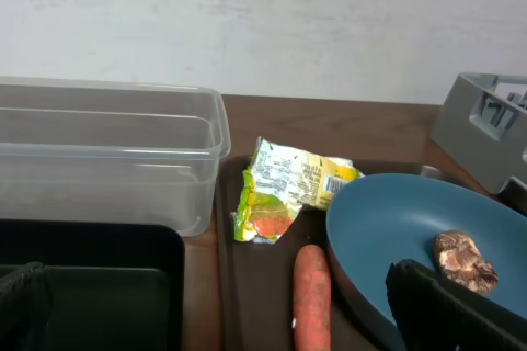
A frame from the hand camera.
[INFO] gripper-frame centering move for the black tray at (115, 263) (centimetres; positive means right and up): (-8.6, -13.5)
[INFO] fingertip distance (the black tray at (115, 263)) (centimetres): 21.8
